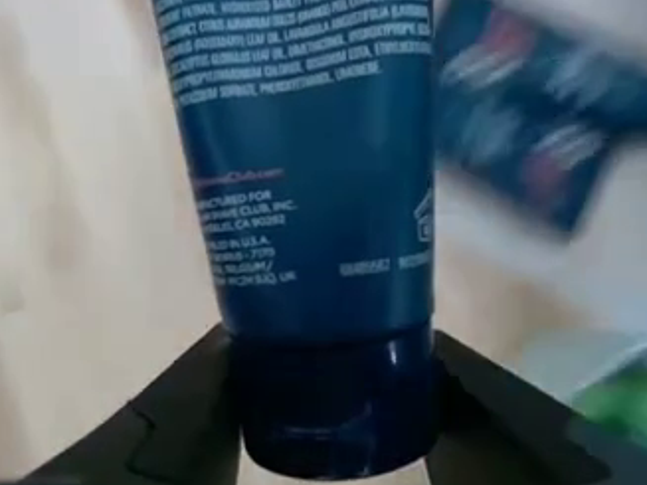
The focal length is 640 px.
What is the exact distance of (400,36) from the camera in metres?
0.070

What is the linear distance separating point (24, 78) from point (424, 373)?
9.22 inches

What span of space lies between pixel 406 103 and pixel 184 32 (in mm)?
26

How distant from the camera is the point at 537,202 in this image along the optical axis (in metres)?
0.277

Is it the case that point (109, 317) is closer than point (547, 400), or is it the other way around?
point (547, 400)

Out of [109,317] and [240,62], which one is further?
[109,317]

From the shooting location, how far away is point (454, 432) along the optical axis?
87mm

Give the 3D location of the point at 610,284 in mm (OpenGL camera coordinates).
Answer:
(120, -18, -281)

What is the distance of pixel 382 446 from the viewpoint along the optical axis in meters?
0.080

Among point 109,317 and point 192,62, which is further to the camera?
point 109,317

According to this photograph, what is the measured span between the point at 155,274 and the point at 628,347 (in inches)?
6.96

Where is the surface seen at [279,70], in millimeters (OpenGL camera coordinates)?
(-5, 19, -71)

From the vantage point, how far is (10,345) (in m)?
0.256

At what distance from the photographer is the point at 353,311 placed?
7.7 cm

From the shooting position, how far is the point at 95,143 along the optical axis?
259 mm

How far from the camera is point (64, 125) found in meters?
0.257

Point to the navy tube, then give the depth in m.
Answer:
(299, 123), 0.072 m
